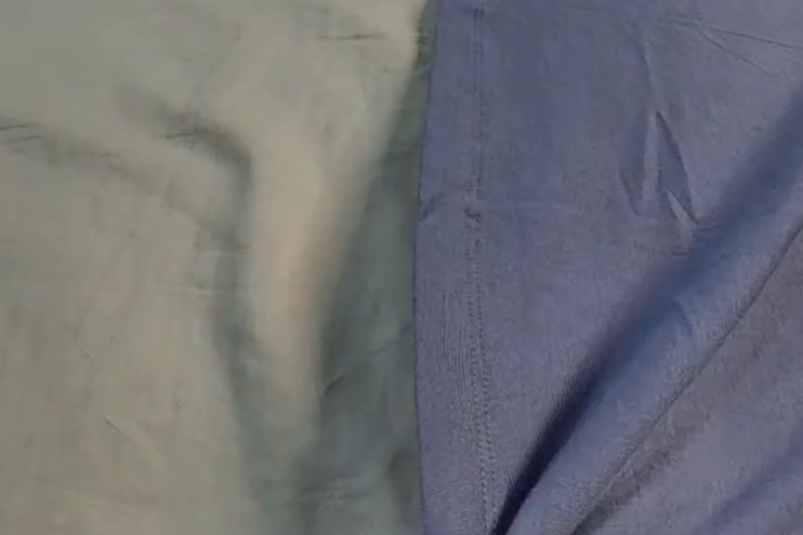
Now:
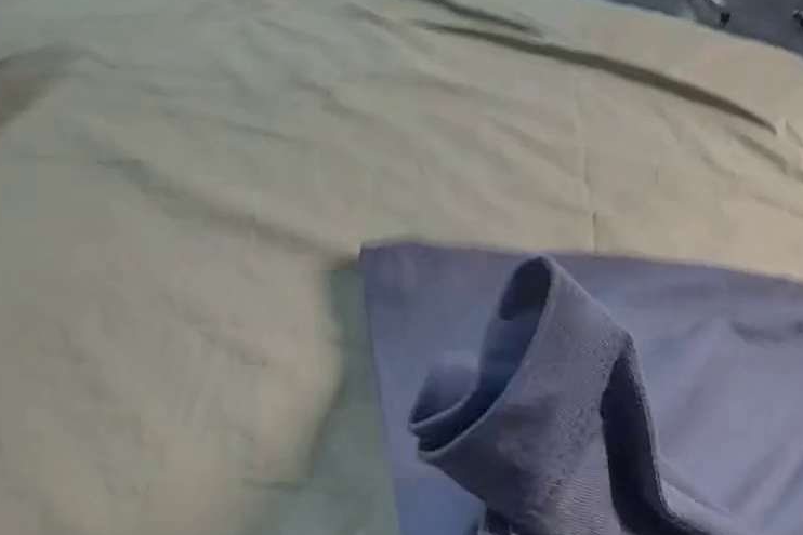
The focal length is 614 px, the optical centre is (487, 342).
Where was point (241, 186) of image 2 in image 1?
out of view
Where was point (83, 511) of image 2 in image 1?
[155, 83]
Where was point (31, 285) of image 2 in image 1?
out of view
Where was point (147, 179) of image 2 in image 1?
out of view
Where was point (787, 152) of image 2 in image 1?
out of view
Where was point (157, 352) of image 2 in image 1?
out of view
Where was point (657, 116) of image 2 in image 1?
out of view
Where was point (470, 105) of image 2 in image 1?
out of view
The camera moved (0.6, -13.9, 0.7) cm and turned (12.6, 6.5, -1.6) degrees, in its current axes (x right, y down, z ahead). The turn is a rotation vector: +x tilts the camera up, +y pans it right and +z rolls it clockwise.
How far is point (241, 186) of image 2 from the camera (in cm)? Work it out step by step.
Match in image 1: out of view, so can't triangulate
Depth ≈ 37.4 cm
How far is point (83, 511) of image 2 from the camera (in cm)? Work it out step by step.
Match in image 1: (155, 83)
Lens distortion: too large to triangulate
Depth ≈ 22.1 cm
